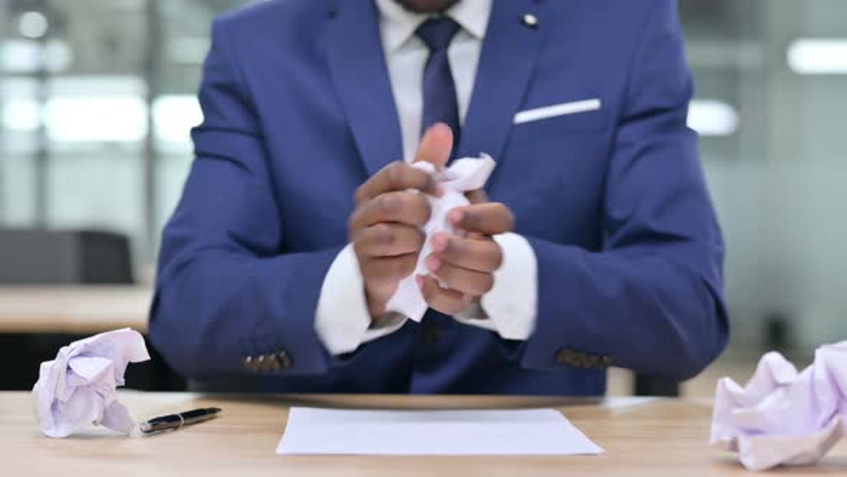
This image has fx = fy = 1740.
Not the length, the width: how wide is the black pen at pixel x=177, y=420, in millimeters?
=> Around 12 millimeters, I'd say.
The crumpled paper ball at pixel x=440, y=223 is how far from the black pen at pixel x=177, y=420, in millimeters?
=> It's about 298 millimeters.
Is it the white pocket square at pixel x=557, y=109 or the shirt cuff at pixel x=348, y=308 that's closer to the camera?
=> The shirt cuff, it seems.
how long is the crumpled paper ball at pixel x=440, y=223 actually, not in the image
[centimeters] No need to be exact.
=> Estimated 16 centimeters.
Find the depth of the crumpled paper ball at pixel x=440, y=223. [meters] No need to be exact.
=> I'd estimate 1.61 meters.
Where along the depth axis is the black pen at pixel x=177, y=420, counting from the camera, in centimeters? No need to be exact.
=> About 156 centimeters.
